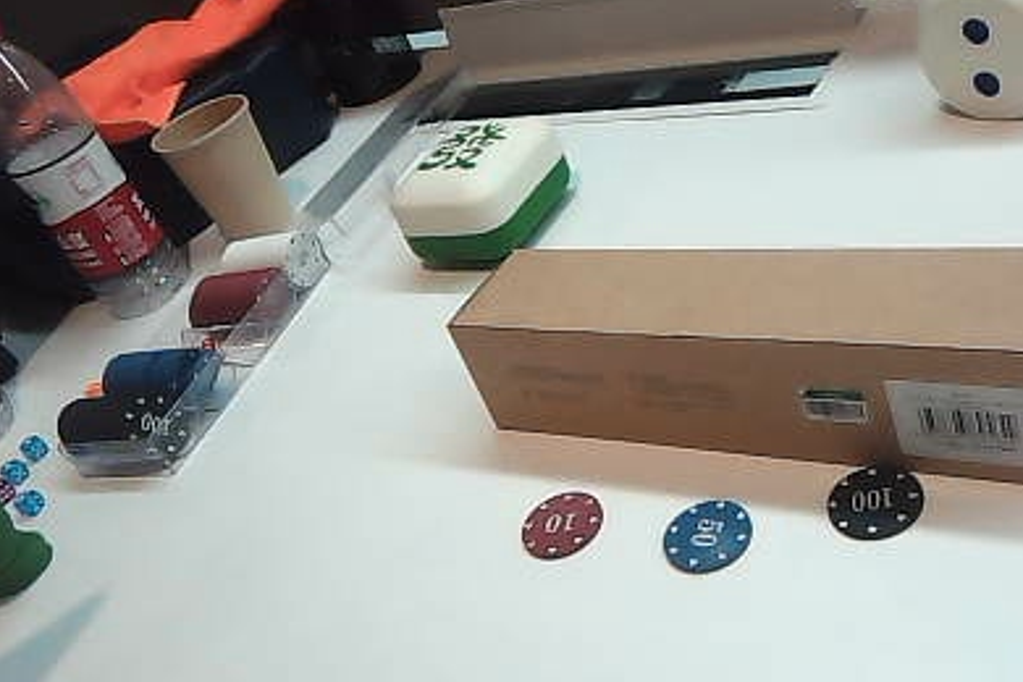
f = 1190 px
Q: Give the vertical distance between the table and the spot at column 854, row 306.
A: About 66 mm.
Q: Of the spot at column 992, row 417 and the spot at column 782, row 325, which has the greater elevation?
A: The spot at column 782, row 325.
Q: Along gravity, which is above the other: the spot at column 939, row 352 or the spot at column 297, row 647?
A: The spot at column 939, row 352.
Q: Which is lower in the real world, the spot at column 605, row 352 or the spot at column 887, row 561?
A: The spot at column 887, row 561.
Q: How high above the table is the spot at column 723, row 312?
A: About 66 mm.
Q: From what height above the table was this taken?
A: About 354 mm.
